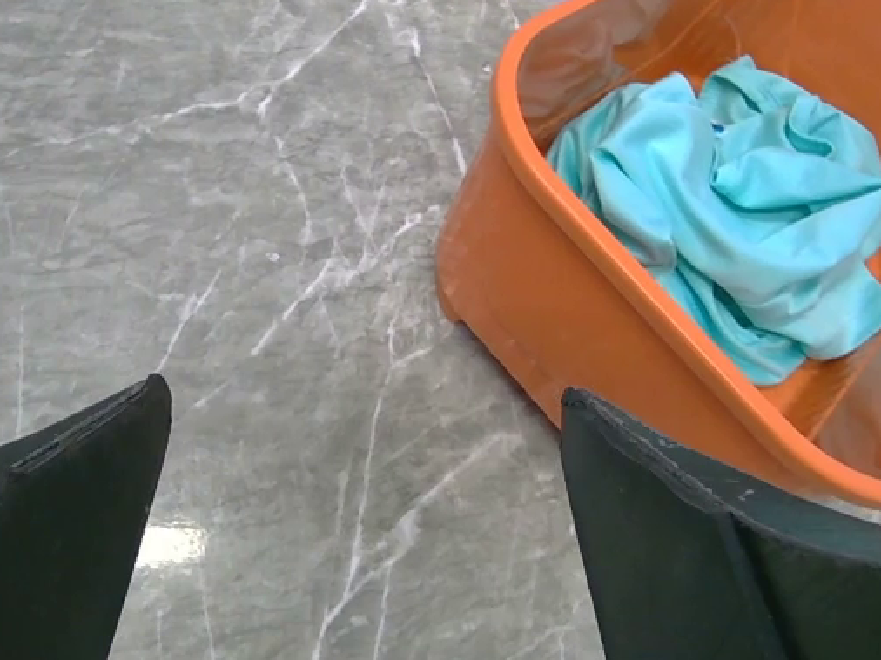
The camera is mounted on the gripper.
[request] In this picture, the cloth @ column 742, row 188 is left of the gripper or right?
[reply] right
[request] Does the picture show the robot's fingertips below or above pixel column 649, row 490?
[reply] above
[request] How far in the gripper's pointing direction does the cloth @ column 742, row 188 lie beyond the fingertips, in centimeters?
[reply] roughly 28.9 centimeters
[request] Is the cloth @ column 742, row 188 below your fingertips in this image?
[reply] no
